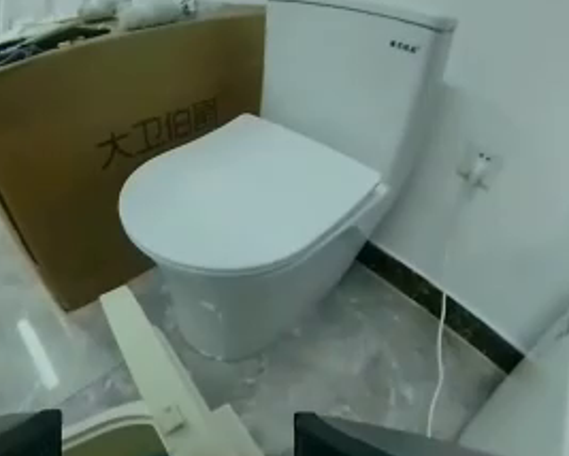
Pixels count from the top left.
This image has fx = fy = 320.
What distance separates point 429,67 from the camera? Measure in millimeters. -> ~529 mm
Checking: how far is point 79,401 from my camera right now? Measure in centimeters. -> ~57.2 cm
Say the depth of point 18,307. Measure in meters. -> ~0.693 m
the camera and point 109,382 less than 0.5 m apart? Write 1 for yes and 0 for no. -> 0
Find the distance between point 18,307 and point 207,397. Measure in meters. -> ~0.616 m
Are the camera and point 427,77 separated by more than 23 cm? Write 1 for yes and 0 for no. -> 1
